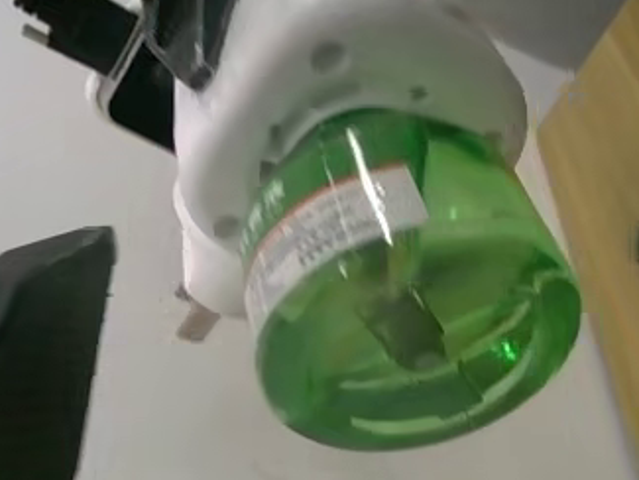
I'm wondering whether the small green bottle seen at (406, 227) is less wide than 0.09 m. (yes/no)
Yes
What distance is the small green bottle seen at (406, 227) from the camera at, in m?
0.095
